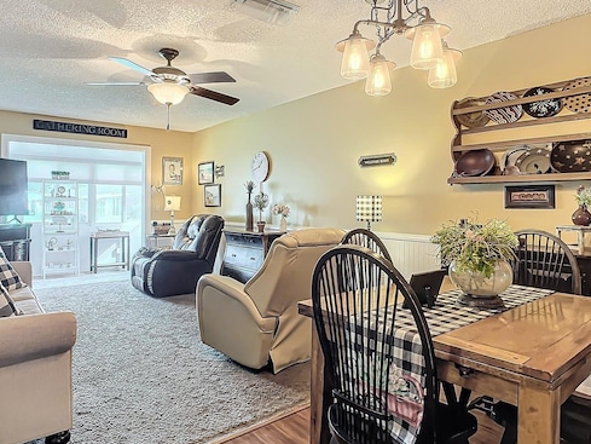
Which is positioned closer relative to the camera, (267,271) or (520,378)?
(520,378)

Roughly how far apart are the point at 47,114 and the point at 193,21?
4.37 m

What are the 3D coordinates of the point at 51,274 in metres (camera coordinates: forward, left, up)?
(7.32, 4.16, -0.88)

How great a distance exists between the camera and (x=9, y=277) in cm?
356

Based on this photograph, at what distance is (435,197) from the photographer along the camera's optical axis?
3850 millimetres

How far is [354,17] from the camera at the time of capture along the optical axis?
9.39 ft

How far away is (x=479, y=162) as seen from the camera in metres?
3.45

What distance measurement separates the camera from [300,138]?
537 cm

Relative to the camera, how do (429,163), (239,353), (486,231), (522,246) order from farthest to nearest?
(429,163) → (239,353) → (522,246) → (486,231)

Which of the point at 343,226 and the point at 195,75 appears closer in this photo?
the point at 195,75

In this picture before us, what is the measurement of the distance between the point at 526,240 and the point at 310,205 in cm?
289

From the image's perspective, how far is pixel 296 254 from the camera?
2.81 meters

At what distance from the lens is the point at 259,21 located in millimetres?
2962

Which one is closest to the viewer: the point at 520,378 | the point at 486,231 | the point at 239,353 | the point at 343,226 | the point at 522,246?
the point at 520,378

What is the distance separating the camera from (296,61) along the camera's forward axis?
3839mm

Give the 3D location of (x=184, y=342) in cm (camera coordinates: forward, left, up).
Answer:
(373, 95, -103)

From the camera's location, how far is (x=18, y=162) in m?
5.70

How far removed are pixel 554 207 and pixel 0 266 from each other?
4328mm

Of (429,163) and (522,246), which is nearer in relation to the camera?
(522,246)

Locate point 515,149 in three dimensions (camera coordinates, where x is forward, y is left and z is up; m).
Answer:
(3.25, -1.68, 0.56)

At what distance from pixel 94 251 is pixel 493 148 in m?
6.79

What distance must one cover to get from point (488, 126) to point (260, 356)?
250cm

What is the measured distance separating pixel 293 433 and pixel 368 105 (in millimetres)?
3218
